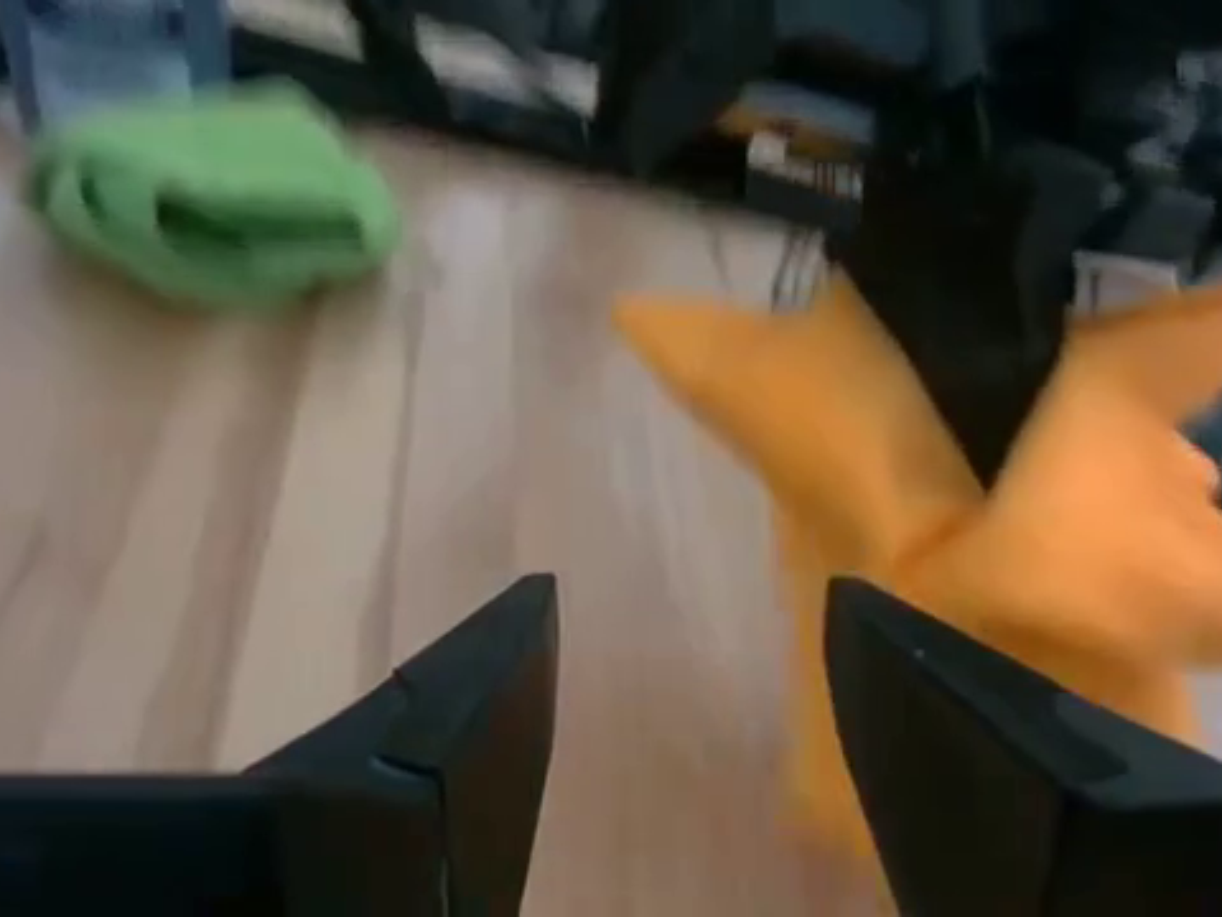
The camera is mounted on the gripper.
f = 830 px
1. I'm trying to figure out if the cloth at (1088, 569) or the green towel is closer to the camera. Which?
The cloth is nearer.
2. The green towel — how wide is it in reality? (in m) A rough figure will do.
roughly 0.13 meters
3. Distance from the cloth at (1088, 569) to the green towel at (207, 189)? (in m) A rough figure will do.
0.34 meters or so.
